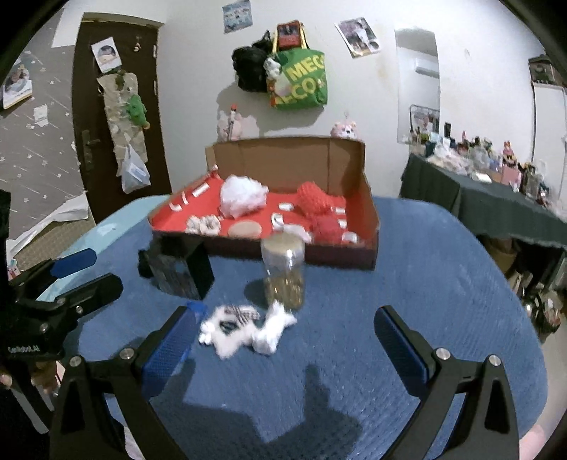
Grasp planning: width of the metal lid at (x=282, y=249)?
(A) 7.9 centimetres
(B) 3.8 centimetres
B
Quick one: the dark red plush at (x=314, y=202) or the metal lid at (x=282, y=249), which is farther out from the camera?
(A) the dark red plush
(B) the metal lid
A
